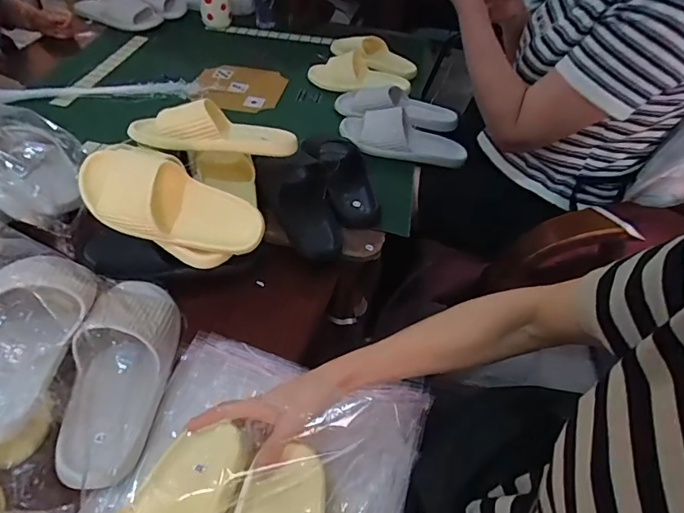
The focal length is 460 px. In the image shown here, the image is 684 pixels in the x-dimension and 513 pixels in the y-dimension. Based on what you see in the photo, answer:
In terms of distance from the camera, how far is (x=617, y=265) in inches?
13.78

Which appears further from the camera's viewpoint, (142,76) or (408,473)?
(142,76)

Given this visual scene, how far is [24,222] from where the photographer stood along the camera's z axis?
2.215ft

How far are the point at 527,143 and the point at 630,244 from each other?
0.227 meters

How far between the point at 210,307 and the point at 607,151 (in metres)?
0.717

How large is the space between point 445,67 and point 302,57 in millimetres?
666

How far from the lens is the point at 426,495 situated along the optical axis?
1.456 feet

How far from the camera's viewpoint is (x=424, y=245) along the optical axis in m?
0.973

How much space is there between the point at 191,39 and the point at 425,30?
2.642ft

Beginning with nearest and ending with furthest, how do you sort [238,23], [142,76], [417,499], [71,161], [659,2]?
[417,499] → [659,2] → [71,161] → [142,76] → [238,23]

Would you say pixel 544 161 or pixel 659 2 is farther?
pixel 544 161

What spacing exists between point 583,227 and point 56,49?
4.770 feet

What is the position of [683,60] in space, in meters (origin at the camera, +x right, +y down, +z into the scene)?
(0.470, -0.270, 0.638)

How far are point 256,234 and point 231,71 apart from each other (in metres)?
0.712

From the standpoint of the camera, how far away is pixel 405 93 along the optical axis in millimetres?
1098

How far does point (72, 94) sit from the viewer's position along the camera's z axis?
103.1cm

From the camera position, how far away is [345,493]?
0.466 meters

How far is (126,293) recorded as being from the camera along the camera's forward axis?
2.076ft

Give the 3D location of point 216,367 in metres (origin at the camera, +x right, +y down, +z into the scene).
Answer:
(-0.156, 0.138, 0.578)

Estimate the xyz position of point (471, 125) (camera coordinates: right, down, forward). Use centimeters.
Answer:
(28.9, -29.3, 103.6)

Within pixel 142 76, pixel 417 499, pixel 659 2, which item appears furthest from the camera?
pixel 142 76

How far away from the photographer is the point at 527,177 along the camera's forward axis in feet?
2.924
